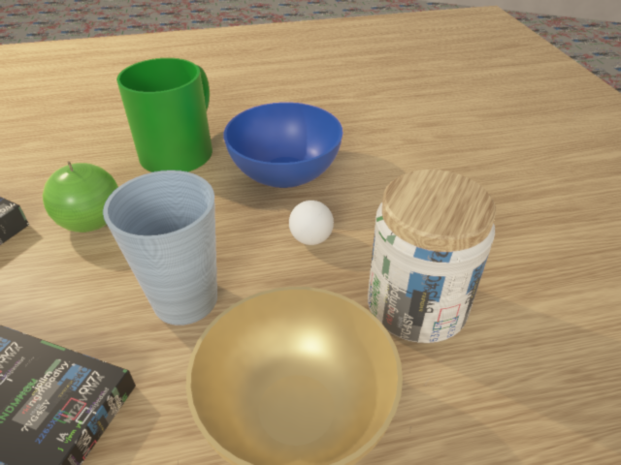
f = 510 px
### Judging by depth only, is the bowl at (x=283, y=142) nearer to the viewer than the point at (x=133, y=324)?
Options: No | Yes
No

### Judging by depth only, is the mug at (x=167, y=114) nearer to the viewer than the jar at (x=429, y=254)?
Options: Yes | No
No

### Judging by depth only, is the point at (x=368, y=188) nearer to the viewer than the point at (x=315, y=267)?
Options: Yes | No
No

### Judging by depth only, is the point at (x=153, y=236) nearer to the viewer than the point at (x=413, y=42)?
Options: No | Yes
Yes

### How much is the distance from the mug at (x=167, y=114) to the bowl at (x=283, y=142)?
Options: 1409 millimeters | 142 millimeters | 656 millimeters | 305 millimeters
142 millimeters

